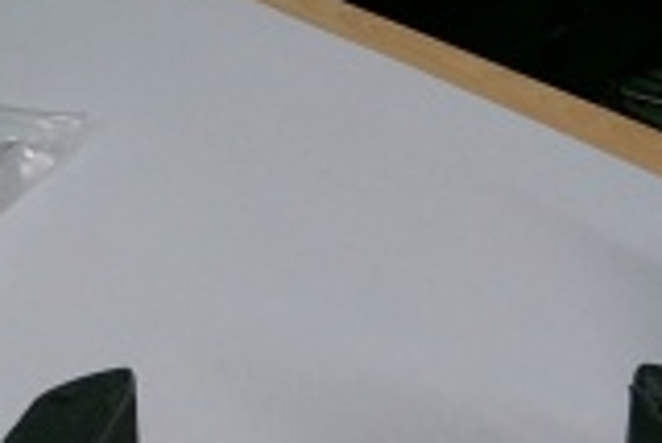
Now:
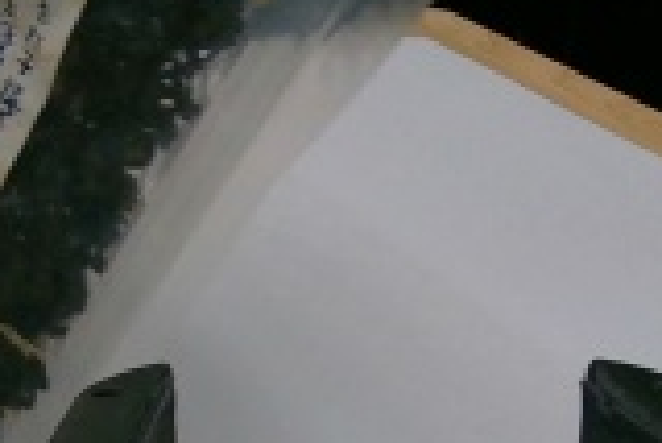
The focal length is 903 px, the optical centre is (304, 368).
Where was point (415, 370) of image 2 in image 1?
[149, 247]
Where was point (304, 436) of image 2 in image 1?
[41, 311]
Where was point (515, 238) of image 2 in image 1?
[245, 130]
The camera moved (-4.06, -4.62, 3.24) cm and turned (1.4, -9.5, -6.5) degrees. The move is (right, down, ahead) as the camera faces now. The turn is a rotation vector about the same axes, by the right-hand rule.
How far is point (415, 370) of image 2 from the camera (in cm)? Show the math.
In image 1: (149, 247)
Lens distortion: small
Without the rotation = (149, 247) rotated by (-1.4, 9.5, 6.5) degrees = (313, 263)
Disparity in y = 263 − 370 = -107 px
Pixels from centre = 263 − 368 = -105 px
Depth = (focal length × move down − pixels from centre × move ahead) ÷ disparity = (903 × (-4.62) − (-105) × 3.24) ÷ (-107) = (-4171.86 − (-340.2)) ÷ (-107) = -3831.66 ÷ (-107) = 35.8 cm
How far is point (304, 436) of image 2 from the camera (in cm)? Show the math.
In image 1: (41, 311)
Lens distortion: small
Without the rotation = (41, 311) rotated by (-1.4, 9.5, 6.5) degrees = (204, 315)
Disparity in y = 315 − 436 = -121 px
Pixels from centre = 315 − 368 = -53 px
Depth = (focal length × move down − pixels from centre × move ahead) ÷ disparity = (903 × (-4.62) − (-53) × 3.24) ÷ (-121) = (-4171.86 − (-171.72)) ÷ (-121) = -4000.14 ÷ (-121) = 33.1 cm
